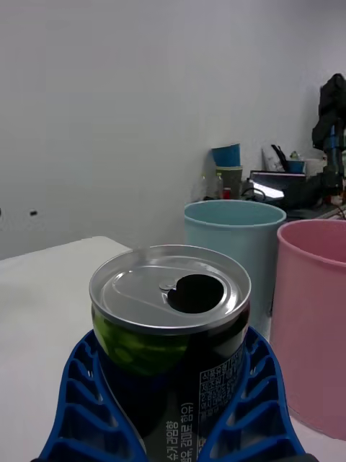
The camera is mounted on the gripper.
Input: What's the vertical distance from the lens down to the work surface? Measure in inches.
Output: 13.2
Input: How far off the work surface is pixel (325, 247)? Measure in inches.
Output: 7.2
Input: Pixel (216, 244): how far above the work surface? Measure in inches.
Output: 7.5
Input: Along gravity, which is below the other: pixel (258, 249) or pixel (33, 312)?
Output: pixel (33, 312)
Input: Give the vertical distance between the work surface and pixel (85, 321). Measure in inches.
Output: 0.0
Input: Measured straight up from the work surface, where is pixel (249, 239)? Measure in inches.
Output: 7.9
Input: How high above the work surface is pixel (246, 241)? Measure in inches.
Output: 7.7
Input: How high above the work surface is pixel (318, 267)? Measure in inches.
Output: 8.3
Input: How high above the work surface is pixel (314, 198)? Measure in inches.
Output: 8.1
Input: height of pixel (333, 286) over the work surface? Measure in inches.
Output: 7.7
